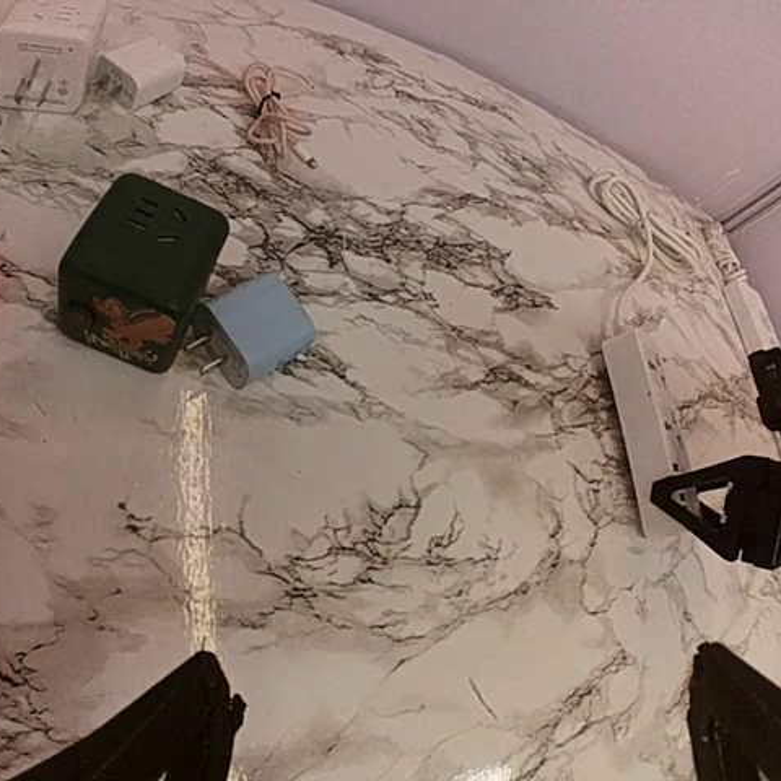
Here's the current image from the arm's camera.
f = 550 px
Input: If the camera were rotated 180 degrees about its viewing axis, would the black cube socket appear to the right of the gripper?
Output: Yes
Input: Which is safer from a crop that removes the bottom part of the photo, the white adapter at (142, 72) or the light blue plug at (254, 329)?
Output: The white adapter
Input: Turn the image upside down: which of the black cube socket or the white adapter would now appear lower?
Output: The white adapter
